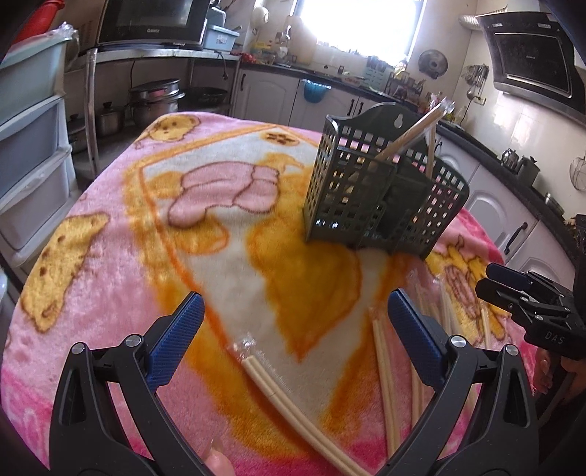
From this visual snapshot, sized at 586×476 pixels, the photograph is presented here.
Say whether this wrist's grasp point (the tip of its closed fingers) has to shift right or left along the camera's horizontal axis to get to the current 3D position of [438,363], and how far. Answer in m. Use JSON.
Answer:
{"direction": "right", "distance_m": 0.051}

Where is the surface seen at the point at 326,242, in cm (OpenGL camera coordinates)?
(3.8, -1.0, -24.7)

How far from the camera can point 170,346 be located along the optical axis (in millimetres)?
70

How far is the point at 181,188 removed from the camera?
0.261 metres

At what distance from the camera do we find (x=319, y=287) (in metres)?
0.199

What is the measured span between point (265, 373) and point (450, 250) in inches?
13.12

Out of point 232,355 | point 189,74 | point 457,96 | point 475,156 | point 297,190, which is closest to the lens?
point 232,355

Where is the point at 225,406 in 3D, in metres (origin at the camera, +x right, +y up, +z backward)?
(-0.043, -0.110, -0.107)

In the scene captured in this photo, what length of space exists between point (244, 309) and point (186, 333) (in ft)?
0.270

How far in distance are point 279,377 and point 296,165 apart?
1.081 feet

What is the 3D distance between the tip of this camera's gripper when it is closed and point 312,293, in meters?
0.067

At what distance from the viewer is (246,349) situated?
0.142 m

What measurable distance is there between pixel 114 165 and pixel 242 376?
359 millimetres

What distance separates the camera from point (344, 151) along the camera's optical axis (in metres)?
0.178

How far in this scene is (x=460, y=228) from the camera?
380 millimetres

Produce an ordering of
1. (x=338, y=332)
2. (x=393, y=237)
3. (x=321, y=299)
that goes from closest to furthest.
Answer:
(x=338, y=332)
(x=321, y=299)
(x=393, y=237)

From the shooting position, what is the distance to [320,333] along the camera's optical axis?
16.5cm

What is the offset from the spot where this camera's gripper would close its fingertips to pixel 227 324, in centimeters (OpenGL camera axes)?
(-4.8, -3.2, -2.3)

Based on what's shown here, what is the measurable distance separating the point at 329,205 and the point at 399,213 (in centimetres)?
8.1

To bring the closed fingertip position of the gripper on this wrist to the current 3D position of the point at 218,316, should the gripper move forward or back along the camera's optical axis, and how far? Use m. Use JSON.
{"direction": "forward", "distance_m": 0.025}

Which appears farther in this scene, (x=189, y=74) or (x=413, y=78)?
(x=413, y=78)

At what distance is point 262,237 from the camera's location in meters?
0.231

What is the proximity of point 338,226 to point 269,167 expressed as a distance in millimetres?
175

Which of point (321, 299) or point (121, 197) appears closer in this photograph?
point (321, 299)

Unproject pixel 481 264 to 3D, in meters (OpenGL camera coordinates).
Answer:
(0.347, -0.056, -0.305)

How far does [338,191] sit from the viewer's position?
206 millimetres

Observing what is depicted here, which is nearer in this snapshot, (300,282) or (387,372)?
(387,372)
